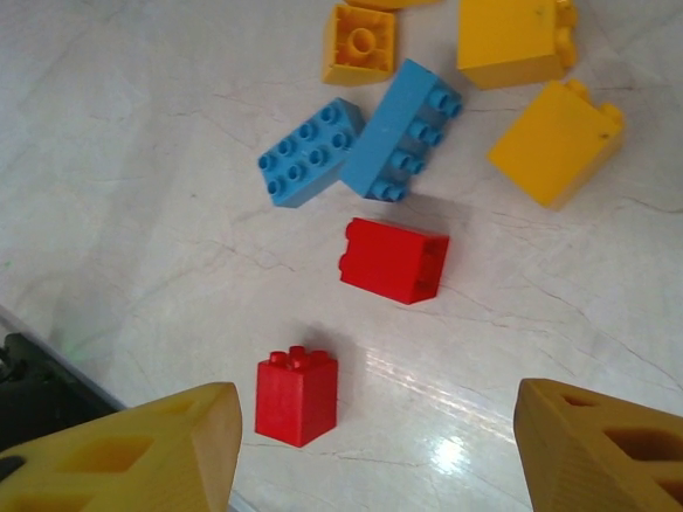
Operator: Does moving the yellow-orange lego at (516, 26) to the image centre require decreasing its x-coordinate?
Robot: yes
Operator: Dragging a cursor across the photo from the left edge to the right edge, which would it pass first, the red lego at (393, 261) or the yellow-orange lego at (516, 26)?
Robot: the red lego
